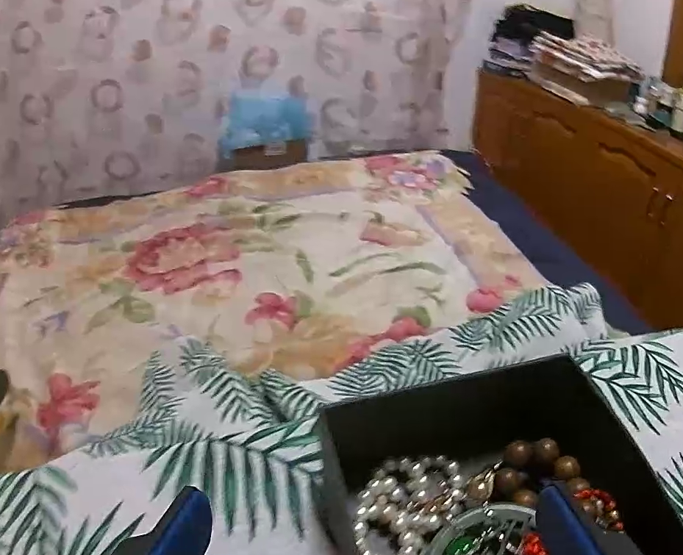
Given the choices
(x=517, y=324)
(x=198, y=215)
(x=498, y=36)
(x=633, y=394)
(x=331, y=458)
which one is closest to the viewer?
(x=331, y=458)

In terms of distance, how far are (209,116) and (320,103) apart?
46.5 cm

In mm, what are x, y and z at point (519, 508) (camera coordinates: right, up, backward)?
(80, -102, -173)

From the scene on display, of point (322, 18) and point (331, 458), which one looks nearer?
point (331, 458)

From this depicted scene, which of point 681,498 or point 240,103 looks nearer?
point 681,498

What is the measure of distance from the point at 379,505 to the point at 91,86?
192.3cm

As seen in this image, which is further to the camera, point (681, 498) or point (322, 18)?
point (322, 18)

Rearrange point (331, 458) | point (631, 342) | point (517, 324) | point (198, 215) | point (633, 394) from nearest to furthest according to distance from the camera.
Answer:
point (331, 458) < point (633, 394) < point (631, 342) < point (517, 324) < point (198, 215)

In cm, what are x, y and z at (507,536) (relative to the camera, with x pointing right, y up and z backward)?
(7.4, -11.4, -16.8)

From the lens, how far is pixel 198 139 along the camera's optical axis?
1.805 m

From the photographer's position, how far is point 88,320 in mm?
770

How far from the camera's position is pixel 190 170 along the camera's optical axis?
186.1 centimetres

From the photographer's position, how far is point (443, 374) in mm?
601

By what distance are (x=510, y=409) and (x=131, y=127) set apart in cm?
189.5

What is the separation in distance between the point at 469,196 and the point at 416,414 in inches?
42.60

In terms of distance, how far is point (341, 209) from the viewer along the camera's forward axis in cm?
110.0

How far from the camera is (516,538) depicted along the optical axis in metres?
0.167

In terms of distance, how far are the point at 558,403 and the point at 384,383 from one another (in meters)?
0.396

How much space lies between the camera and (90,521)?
18.3 cm

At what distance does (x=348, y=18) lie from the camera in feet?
5.543

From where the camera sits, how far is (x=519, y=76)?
1752 mm

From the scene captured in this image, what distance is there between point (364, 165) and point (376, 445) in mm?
1201

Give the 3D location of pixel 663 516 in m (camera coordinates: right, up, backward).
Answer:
(0.134, -0.092, -0.132)
